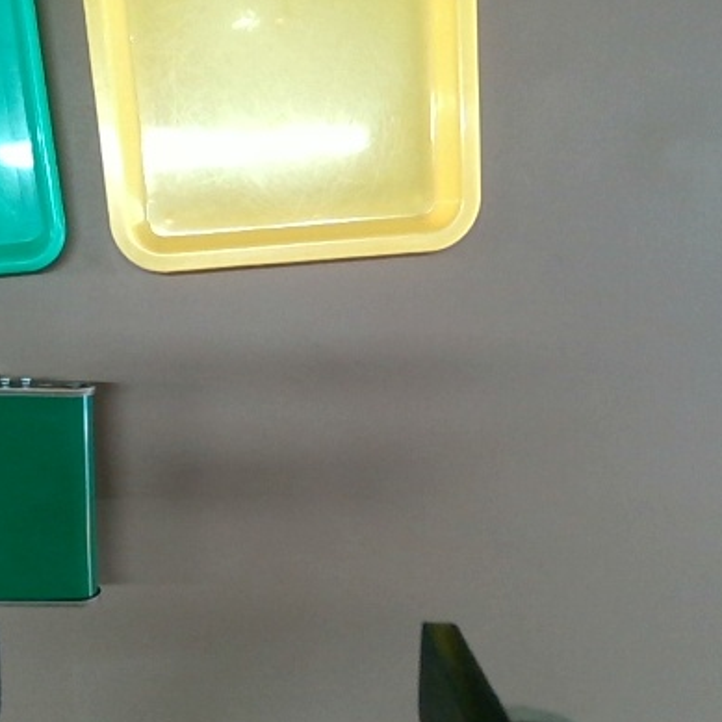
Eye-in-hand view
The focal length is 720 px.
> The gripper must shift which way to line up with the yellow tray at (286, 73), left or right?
right
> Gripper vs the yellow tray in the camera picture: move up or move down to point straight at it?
up
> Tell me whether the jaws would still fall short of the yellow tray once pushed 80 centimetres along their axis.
no
